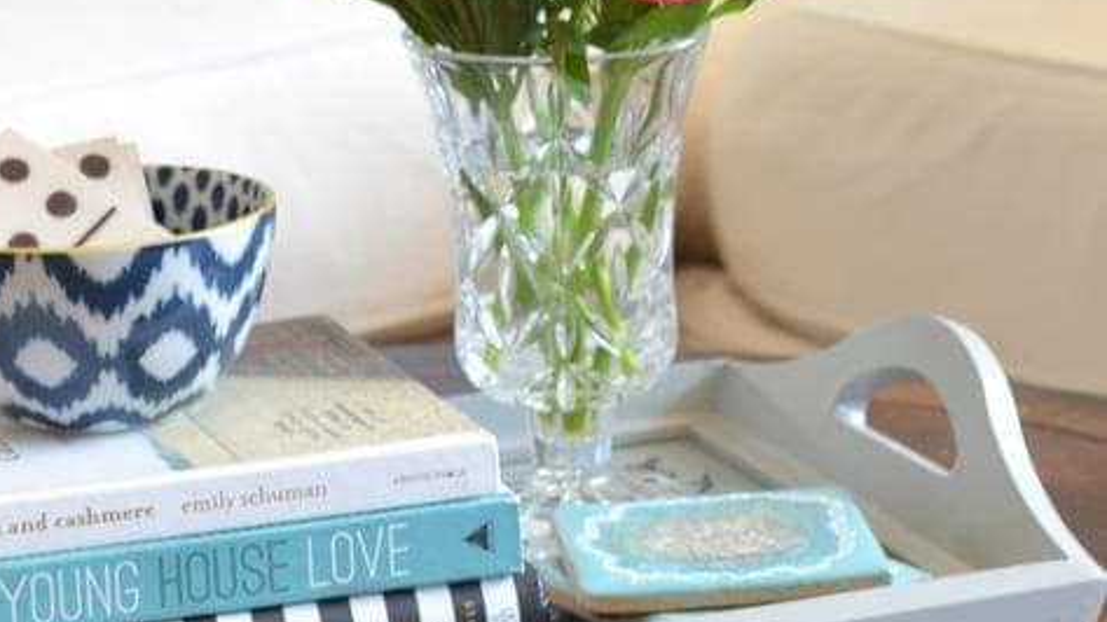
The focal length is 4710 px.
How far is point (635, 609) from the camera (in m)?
1.683
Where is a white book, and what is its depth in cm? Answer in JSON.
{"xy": [122, 480], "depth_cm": 162.9}
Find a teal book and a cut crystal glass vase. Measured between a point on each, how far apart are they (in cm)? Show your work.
Teal book: at (122, 564), depth: about 162.1 cm
Cut crystal glass vase: at (565, 242), depth: about 175.8 cm
Difference across the image: about 18.8 cm
Depth difference = 175.8 - 162.1 = 13.7 cm
Straight-line distance = sqrt(difference across the image^2 + depth difference^2) = sqrt(18.8^2 + 13.7^2) = 23.3 cm
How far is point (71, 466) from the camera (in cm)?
164.9
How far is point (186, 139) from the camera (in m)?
2.425
